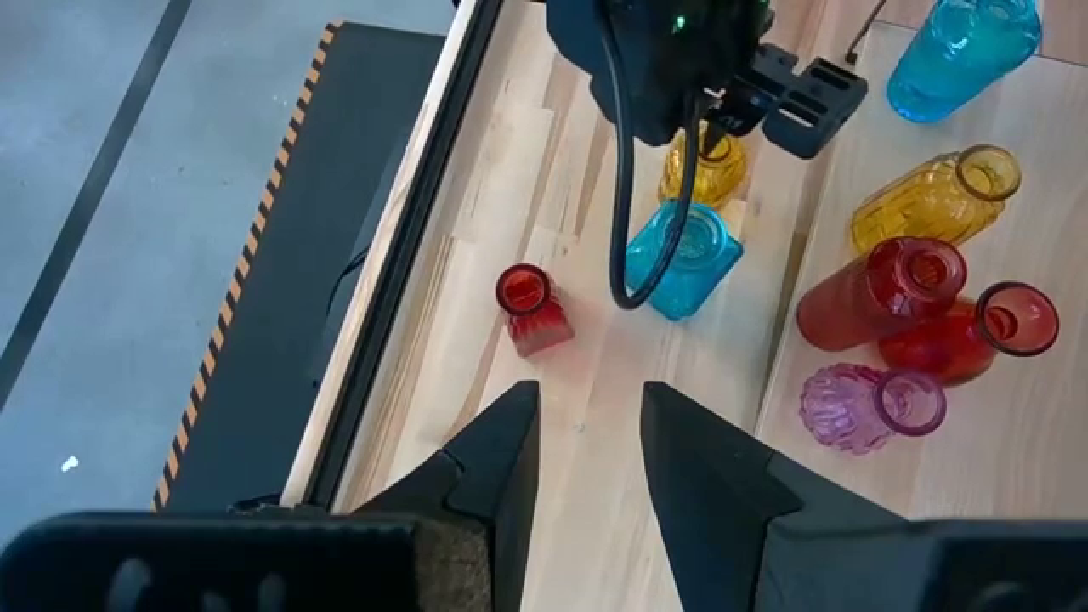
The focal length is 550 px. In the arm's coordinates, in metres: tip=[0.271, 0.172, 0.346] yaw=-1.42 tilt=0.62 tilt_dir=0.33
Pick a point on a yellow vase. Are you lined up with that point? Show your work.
Yellow vase: at (942, 203)
Going straight down, the gripper lands at: (616, 445)
Gap right in the image ≈ 0.206 m
Gap up in the image ≈ 0.141 m
Image right, in the arm's axes = (cos(yaw), sin(yaw)) = (cos(-1.42), sin(-1.42)) = (0.150, -0.989)
Image up, in the arm's axes = (-sin(yaw), cos(yaw)) = (0.989, 0.150)
Move = gap right × image right + gap up × image up = 0.206 × (0.150, -0.989) + 0.141 × (0.989, 0.150) = (0.170, -0.183) m
Target = tip + move = (0.271, 0.172) + (0.170, -0.183) = (0.441, -0.011) m
Distance to move = √(0.170² + (-0.183)²) = 0.250 m
Lined up (within 0.02 m)? 0.250 ≥ 0.02, so no
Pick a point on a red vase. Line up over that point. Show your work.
Red vase: at (1003, 323)
Going straight down, the gripper lands at: (616, 445)
Gap right in the image ≈ 0.223 m
Gap up in the image ≈ 0.062 m
Image right, in the arm's axes = (cos(yaw), sin(yaw)) = (cos(-1.42), sin(-1.42)) = (0.150, -0.989)
Image up, in the arm's axes = (-sin(yaw), cos(yaw)) = (0.989, 0.150)
Move = gap right × image right + gap up × image up = 0.223 × (0.150, -0.989) + 0.062 × (0.989, 0.150) = (0.095, -0.211) m
Target = tip + move = (0.271, 0.172) + (0.095, -0.211) = (0.366, -0.039) m
Distance to move = √(0.095² + (-0.211)²) = 0.231 m
Already lined up (within 0.02 m)? 0.231 ≥ 0.02, so no
